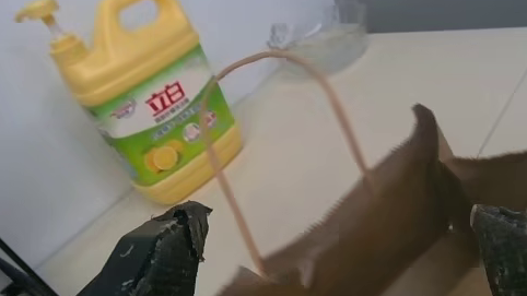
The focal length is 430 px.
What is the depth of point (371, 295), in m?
0.276
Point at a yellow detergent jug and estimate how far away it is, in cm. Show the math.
Location: (140, 79)
Endpoints: (89, 113), (197, 36)
Size in pixels = sqrt((197 - 89)^2 + (113 - 36)^2) = 133 px
Physical size ≈ 13.9 cm
Distance from the camera = focal length * physical size / size in pixels = 430 * 13.9 / 133 = 44.9 cm
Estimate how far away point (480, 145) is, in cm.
41.7
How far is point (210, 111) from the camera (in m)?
0.501
